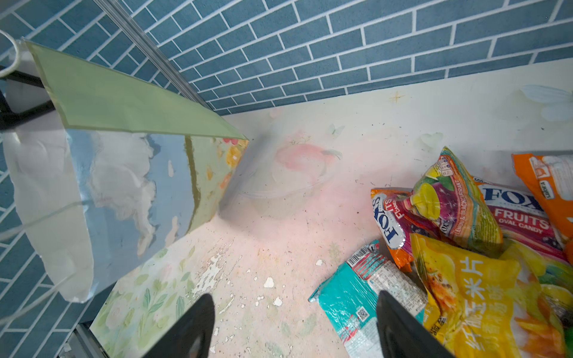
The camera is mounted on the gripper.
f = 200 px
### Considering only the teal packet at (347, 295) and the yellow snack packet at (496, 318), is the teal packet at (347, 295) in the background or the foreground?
The background

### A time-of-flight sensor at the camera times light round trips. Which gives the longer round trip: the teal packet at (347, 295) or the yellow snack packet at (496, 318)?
The teal packet

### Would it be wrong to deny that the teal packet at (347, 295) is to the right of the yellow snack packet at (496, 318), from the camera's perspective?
No

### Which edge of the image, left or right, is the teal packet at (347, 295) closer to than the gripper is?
Right

